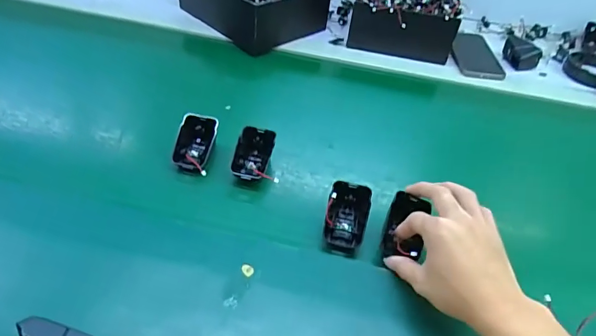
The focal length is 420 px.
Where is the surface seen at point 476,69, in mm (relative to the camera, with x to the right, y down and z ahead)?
(316, -173, 735)

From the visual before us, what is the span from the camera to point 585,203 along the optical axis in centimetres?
114.8

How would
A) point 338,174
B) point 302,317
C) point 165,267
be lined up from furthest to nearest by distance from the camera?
1. point 338,174
2. point 165,267
3. point 302,317

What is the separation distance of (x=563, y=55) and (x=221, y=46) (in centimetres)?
65.9

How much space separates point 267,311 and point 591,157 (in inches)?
43.41

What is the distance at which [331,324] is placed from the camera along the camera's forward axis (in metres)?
0.377

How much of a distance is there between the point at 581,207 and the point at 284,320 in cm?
111.8

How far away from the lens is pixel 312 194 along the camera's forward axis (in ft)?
1.628

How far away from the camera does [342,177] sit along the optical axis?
0.521 meters

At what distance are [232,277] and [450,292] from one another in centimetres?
20.3

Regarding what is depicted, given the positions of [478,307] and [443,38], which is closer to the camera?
[478,307]

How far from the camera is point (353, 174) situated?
52.4 centimetres

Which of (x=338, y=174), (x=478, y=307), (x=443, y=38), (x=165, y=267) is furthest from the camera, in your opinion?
(x=443, y=38)

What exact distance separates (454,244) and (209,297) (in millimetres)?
227

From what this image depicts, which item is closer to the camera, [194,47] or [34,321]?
[34,321]

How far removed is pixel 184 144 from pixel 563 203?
3.728 ft

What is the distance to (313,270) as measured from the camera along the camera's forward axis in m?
0.417

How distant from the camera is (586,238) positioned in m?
1.149

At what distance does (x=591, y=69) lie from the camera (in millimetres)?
739

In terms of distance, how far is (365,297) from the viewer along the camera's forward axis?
0.398 metres

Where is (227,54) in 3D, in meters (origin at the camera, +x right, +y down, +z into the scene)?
(-0.140, -0.227, 0.828)

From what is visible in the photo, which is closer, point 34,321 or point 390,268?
point 34,321

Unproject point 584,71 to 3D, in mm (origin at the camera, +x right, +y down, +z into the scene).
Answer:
(512, -173, 743)
